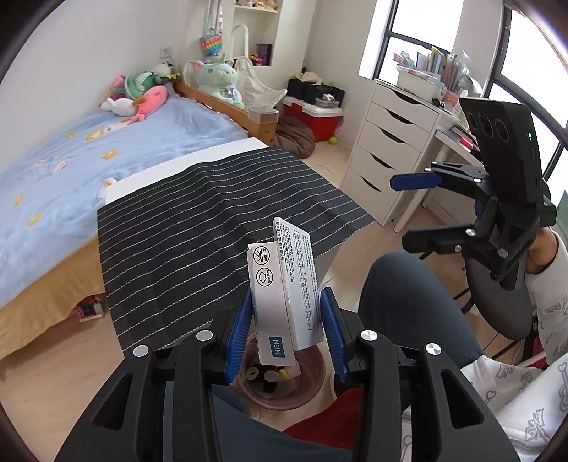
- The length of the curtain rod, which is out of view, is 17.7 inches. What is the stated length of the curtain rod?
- 17.7 inches
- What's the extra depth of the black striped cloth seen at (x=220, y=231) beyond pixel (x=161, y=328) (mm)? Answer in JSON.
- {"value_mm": 101}
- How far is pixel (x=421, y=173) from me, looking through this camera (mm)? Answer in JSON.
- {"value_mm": 194}
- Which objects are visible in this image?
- The image shows black gripper fingers, a white package, a dark striped cloth, a bed with plush toys, a round container, and a white drawer unit.
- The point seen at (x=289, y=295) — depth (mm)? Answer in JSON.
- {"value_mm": 94}
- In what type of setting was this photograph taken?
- The photograph was taken indoors, in what appears to be a bedroom with a light-coloured floor.
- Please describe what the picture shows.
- The picture shows black gripper jaws near a white package in front of a dark striped surface, with a bed and a white drawer unit in a bright room.
